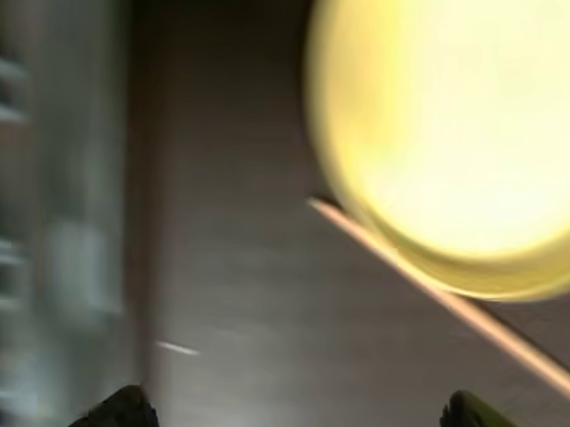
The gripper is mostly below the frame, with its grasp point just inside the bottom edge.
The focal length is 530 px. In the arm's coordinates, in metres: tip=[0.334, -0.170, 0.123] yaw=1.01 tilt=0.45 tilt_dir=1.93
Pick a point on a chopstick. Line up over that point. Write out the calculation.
Chopstick: at (487, 334)
Where the gripper would land: (210, 278)
Error right in the picture: about 0.134 m
Error up in the picture: about -0.034 m
Picture right, in the arm's axes = (cos(yaw), sin(yaw)) = (cos(1.01), sin(1.01)) = (0.532, 0.847)
Picture up, in the arm's axes = (-sin(yaw), cos(yaw)) = (-0.847, 0.532)
Move = error right * picture right + error up * picture up = 0.134 * (0.532, 0.847) + (-0.034) * (-0.847, 0.532) = (0.100, 0.095) m
Target = tip + move = (0.334, -0.170) + (0.100, 0.095) = (0.434, -0.075) m
Distance to move = sqrt(0.100^2 + 0.095^2) = 0.138 m
Already lined up (within 0.02 m)? 0.138 >= 0.02, so no
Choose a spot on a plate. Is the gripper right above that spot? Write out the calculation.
Plate: at (506, 108)
Where the gripper would land: (210, 278)
Error right in the picture: about 0.135 m
Error up in the picture: about 0.074 m
Picture right, in the arm's axes = (cos(yaw), sin(yaw)) = (cos(1.01), sin(1.01)) = (0.532, 0.847)
Picture up, in the arm's axes = (-sin(yaw), cos(yaw)) = (-0.847, 0.532)
Move = error right * picture right + error up * picture up = 0.135 * (0.532, 0.847) + 0.074 * (-0.847, 0.532) = (0.009, 0.154) m
Target = tip + move = (0.334, -0.170) + (0.009, 0.154) = (0.343, -0.016) m
Distance to move = sqrt(0.009^2 + 0.154^2) = 0.154 m
Lined up (within 0.02 m)? 0.154 >= 0.02, so no
